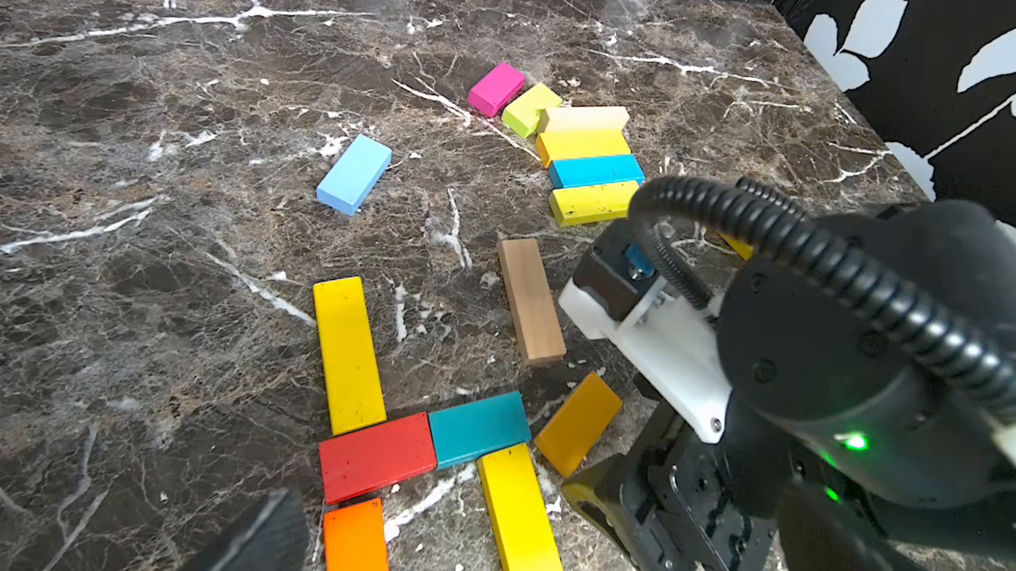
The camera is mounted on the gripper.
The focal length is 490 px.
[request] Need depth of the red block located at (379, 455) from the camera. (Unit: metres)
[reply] 0.276 metres
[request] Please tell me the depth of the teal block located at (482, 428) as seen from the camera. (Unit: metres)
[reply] 0.301 metres
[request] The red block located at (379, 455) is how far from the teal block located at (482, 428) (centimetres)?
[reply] 6.0 centimetres
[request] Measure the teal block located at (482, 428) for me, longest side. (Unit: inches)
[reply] 2.3 inches
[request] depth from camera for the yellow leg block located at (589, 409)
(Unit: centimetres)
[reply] 32.9 centimetres
